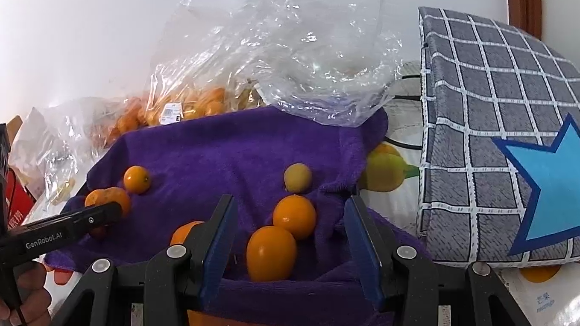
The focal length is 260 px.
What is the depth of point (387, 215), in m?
0.19
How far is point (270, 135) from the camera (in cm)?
29.3
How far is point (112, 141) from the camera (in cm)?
40.1
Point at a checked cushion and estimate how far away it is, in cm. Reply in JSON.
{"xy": [513, 117], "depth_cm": 18.4}
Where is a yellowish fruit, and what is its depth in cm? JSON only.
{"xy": [298, 178], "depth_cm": 21.4}
